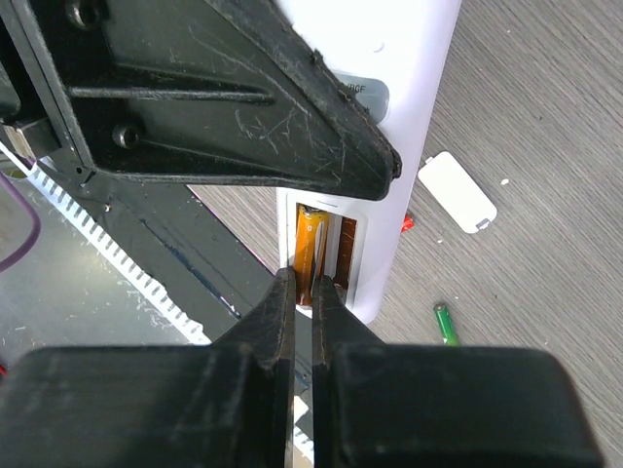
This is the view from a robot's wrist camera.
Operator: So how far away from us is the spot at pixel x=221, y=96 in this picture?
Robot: 3.5 inches
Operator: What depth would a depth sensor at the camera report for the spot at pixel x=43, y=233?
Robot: 15.6 inches
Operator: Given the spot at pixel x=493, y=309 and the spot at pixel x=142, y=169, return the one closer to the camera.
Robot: The spot at pixel x=142, y=169
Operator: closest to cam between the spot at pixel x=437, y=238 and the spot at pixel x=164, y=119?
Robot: The spot at pixel x=164, y=119
